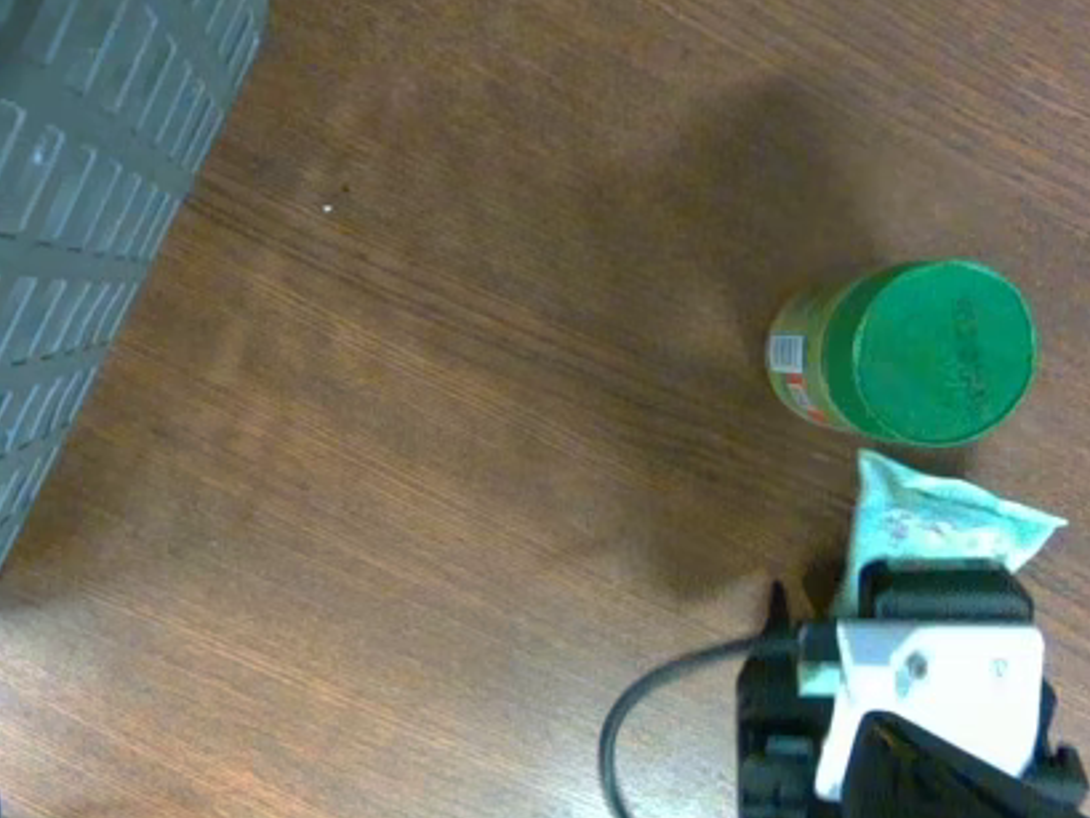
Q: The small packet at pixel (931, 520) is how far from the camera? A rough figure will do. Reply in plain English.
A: From the viewpoint of this photo, the small packet at pixel (931, 520) is 14 in away.
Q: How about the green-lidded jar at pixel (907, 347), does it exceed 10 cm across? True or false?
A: false
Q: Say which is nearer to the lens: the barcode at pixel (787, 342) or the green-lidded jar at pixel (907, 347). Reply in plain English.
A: Between the green-lidded jar at pixel (907, 347) and the barcode at pixel (787, 342), the nearer to the camera turns out to be the green-lidded jar.
